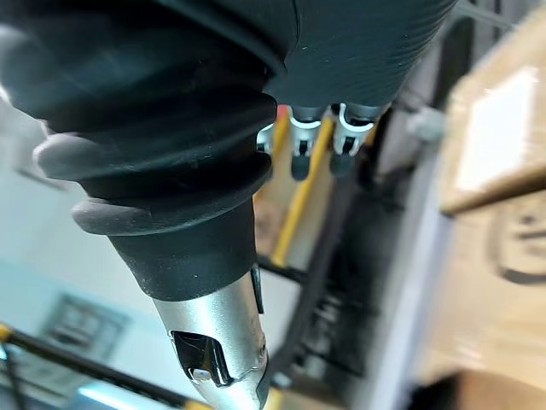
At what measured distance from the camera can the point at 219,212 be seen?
0.060 meters

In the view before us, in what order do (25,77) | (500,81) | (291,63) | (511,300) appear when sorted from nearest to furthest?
(25,77) → (291,63) → (511,300) → (500,81)

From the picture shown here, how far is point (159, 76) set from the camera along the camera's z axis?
46 millimetres

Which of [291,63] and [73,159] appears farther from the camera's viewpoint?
[291,63]

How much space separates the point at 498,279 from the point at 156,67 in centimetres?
26.1

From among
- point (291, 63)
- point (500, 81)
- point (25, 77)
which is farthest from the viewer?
point (500, 81)

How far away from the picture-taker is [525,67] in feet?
0.796

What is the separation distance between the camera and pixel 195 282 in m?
0.072

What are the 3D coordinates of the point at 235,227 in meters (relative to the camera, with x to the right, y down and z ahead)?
(-0.008, 0.004, 0.071)

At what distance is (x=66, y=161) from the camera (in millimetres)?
51

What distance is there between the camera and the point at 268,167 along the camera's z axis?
7.0 centimetres

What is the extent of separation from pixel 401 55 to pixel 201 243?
0.244 feet

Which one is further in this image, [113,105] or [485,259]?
[485,259]

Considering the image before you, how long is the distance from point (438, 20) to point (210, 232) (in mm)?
77

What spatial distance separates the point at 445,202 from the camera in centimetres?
28.6

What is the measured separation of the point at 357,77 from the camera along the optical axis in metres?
0.081

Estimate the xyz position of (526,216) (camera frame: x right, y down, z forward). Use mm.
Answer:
(197, 2, 194)

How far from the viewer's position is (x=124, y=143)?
48 millimetres

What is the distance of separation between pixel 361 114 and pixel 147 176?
10.0 cm

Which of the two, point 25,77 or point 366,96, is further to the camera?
point 366,96

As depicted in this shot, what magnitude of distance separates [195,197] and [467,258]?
273 millimetres

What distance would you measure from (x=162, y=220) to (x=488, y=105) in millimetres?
353

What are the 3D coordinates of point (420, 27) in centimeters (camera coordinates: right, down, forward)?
(3.7, -4.5, 6.2)
